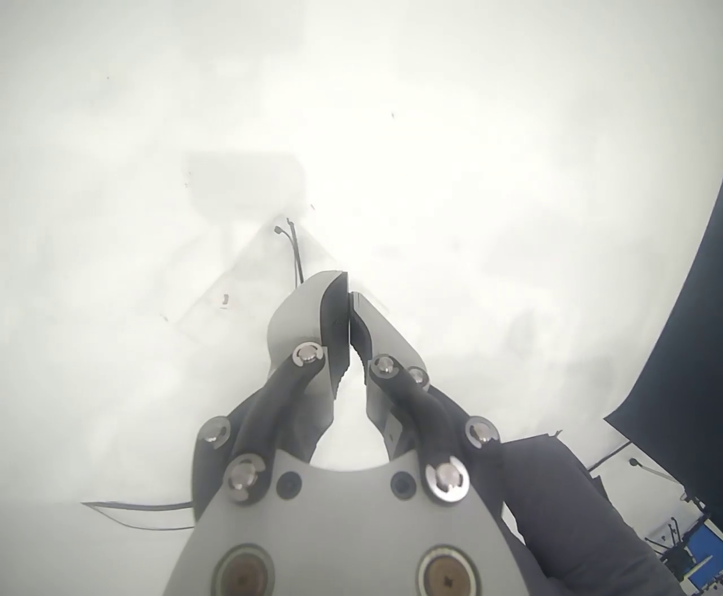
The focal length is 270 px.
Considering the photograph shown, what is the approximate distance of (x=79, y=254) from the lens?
0.161 m

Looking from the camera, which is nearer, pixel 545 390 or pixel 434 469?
pixel 434 469

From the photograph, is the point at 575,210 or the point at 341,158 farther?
the point at 575,210

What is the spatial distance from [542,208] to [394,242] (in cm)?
13.1

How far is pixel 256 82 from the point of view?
0.149 m

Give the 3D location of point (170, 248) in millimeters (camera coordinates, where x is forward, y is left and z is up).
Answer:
(172, 118, 32)

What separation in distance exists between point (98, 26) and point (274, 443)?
22.1cm

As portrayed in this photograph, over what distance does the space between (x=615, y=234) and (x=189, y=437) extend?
0.435 meters

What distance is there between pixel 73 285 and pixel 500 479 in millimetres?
247

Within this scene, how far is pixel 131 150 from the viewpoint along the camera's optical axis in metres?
0.148

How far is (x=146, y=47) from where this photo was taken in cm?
13.1

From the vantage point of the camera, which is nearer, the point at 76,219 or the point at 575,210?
the point at 76,219

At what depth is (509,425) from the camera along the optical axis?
0.324 m

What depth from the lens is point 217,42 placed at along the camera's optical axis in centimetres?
13.8

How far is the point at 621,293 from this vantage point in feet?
0.909

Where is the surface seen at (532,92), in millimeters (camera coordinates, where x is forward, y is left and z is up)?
(181, -129, 146)

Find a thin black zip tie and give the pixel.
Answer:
[294, 251]

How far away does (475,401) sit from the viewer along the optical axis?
0.290 meters
